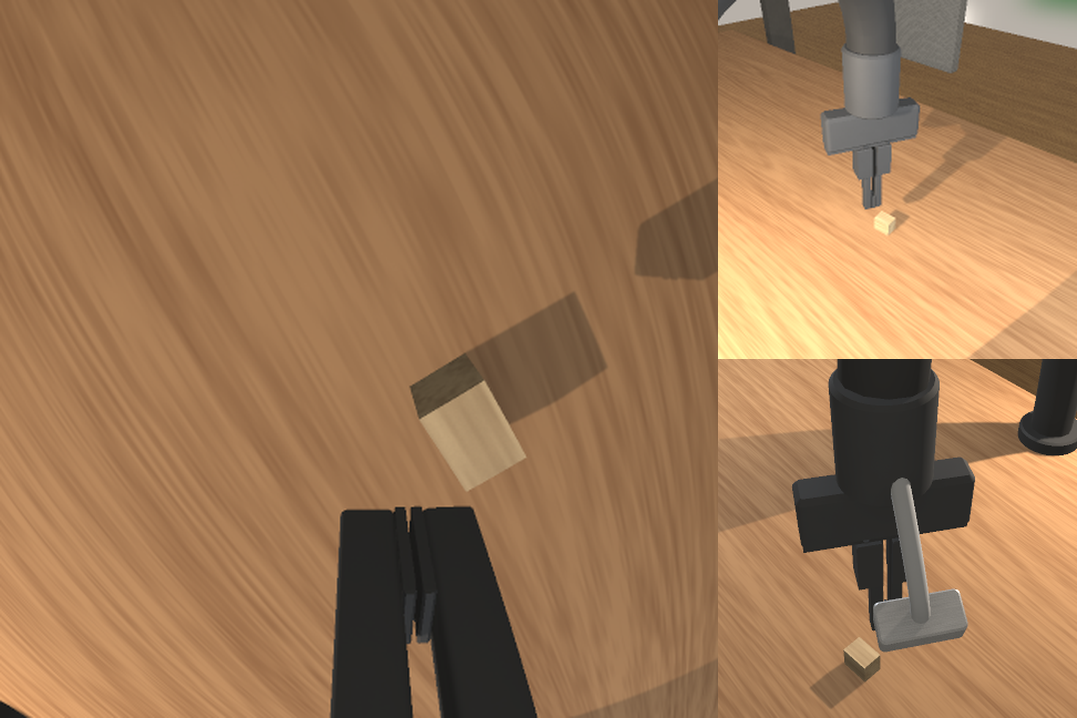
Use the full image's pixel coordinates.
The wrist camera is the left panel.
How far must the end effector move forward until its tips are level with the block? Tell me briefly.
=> 0.039 metres or so.
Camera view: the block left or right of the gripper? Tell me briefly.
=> Right, judging by the image.
